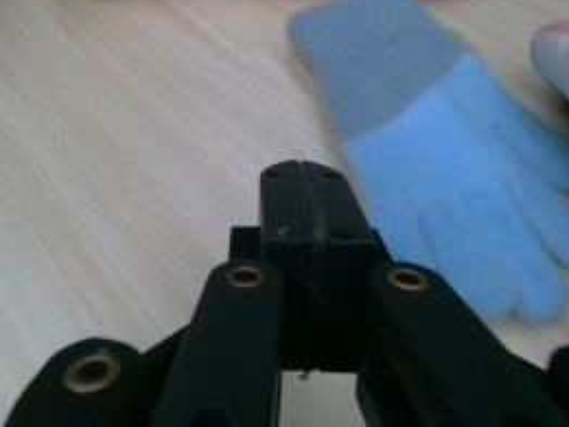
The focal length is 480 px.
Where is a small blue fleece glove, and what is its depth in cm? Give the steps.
Pixel: (465, 169)
Edges: (291, 22), (556, 267)
Size in pixels = sqrt((556 - 291)^2 + (267 - 22)^2) = 361 px
Real size ≈ 12.3 cm
Distance from the camera = focal length * real size / size in pixels = 480 * 12.3 / 361 = 16.4 cm
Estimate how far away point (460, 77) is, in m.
0.171
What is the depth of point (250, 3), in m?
0.214
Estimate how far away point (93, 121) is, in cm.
17.9
